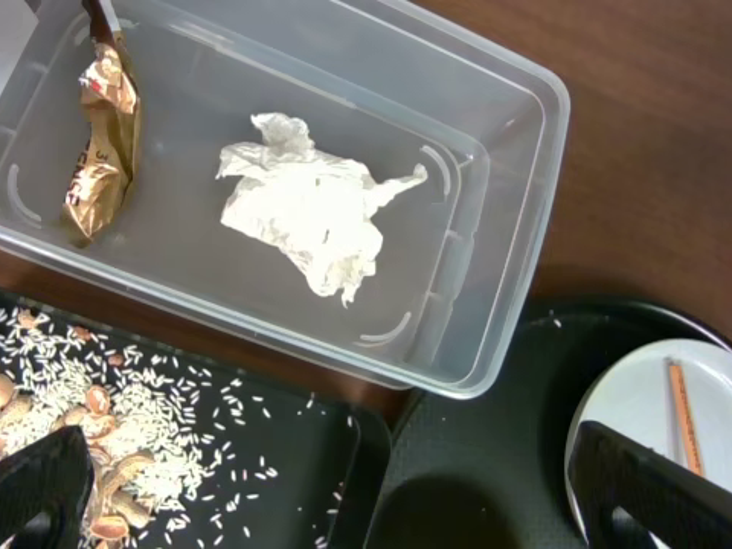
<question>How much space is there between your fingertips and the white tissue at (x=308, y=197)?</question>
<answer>approx. 0.219 m</answer>
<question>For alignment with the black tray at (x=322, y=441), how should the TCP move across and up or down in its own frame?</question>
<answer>left by 0.008 m and down by 0.170 m</answer>
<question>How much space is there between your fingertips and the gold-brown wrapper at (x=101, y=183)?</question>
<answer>approx. 0.254 m</answer>
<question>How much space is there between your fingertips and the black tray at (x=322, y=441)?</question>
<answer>approx. 0.245 m</answer>
